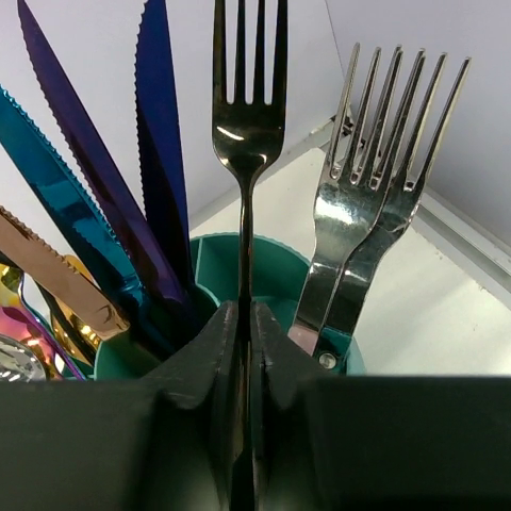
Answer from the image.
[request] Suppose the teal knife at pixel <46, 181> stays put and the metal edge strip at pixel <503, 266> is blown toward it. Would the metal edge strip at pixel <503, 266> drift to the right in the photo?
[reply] no
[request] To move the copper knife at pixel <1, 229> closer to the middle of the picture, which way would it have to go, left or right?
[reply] right
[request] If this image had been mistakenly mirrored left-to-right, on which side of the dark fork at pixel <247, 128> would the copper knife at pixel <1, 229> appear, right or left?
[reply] right
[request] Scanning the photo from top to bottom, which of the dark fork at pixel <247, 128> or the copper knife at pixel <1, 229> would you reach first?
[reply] the dark fork
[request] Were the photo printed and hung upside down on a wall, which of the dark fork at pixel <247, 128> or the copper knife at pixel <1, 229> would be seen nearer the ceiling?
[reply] the copper knife
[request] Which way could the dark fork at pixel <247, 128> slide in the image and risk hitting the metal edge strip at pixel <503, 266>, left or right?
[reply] right
